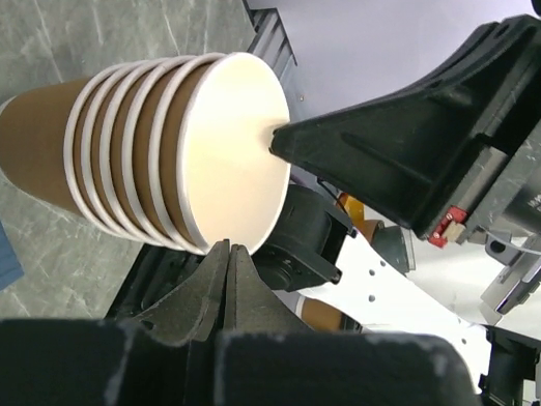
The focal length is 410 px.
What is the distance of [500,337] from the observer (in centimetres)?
40.7

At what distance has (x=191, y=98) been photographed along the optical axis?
0.141 metres

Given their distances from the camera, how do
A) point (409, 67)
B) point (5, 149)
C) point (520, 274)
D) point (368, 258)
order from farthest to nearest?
point (520, 274)
point (409, 67)
point (368, 258)
point (5, 149)

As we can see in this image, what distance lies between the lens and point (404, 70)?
0.530 m

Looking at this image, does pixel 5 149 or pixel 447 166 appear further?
pixel 5 149

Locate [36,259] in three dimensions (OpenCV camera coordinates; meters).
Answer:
(-0.159, 0.039, 0.266)

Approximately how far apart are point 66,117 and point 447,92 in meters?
0.168

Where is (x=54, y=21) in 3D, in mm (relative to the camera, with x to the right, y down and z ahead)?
(-142, -119, 256)

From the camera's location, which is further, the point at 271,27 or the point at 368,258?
the point at 271,27

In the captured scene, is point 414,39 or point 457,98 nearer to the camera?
point 457,98

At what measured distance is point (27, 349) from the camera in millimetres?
31

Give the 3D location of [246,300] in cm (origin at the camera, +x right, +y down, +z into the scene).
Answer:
(-0.6, 2.2, 9.1)

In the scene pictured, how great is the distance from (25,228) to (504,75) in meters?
0.281

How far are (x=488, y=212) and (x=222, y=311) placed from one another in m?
0.141

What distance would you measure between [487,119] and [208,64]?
4.74 inches

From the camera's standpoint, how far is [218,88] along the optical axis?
182 millimetres

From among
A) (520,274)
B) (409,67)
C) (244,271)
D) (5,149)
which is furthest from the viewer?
(520,274)

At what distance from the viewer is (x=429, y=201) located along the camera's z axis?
0.192 meters

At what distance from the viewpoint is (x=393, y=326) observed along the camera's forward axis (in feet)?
1.170

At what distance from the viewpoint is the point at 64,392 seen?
0.096 feet

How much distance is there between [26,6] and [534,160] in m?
0.286

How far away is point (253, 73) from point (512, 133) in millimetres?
115

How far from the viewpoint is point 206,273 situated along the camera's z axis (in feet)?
0.355
